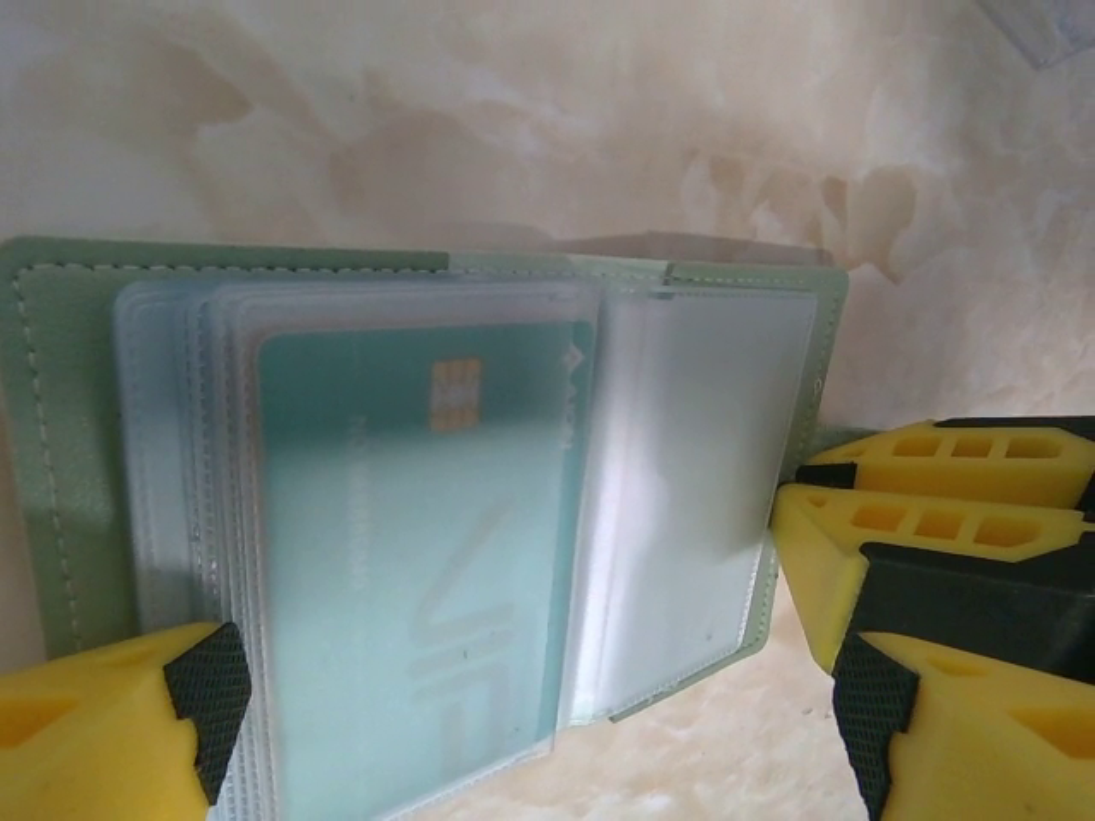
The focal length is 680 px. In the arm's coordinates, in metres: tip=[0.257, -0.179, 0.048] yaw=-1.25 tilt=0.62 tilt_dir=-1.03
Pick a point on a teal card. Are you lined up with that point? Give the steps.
Teal card: pixel (413, 548)
Spot straight below the gripper: (445, 569)
Gap right in the picture ~ -0.007 m
Gap up in the picture ~ 0.005 m
Picture right, in the arm's axes = (cos(yaw), sin(yaw)) = (cos(-1.25), sin(-1.25)) = (0.315, -0.949)
Picture up, in the arm's axes = (-sin(yaw), cos(yaw)) = (0.949, 0.315)
Move = gap right * picture right + gap up * picture up = -0.007 * (0.315, -0.949) + 0.005 * (0.949, 0.315) = (0.003, 0.008) m
Goal = tip + move = (0.257, -0.179) + (0.003, 0.008) = (0.260, -0.171) m
Distance to move = sqrt(0.003**2 + 0.008**2) = 0.009 m
Lined up (within 0.02 m)? 0.009 < 0.02, so yes
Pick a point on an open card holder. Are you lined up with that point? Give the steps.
Open card holder: pixel (69, 430)
Spot straight below the gripper: (445, 569)
Gap right in the picture ~ -0.049 m
Gap up in the picture ~ 0.033 m
Picture right, in the arm's axes = (cos(yaw), sin(yaw)) = (cos(-1.25), sin(-1.25)) = (0.315, -0.949)
Picture up, in the arm's axes = (-sin(yaw), cos(yaw)) = (0.949, 0.315)
Move = gap right * picture right + gap up * picture up = -0.049 * (0.315, -0.949) + 0.033 * (0.949, 0.315) = (0.016, 0.057) m
Goal = tip + move = (0.257, -0.179) + (0.016, 0.057) = (0.273, -0.122) m
Distance to move = sqrt(0.016**2 + 0.057**2) = 0.059 m
Lined up (within 0.02 m)? 0.059 >= 0.02, so no
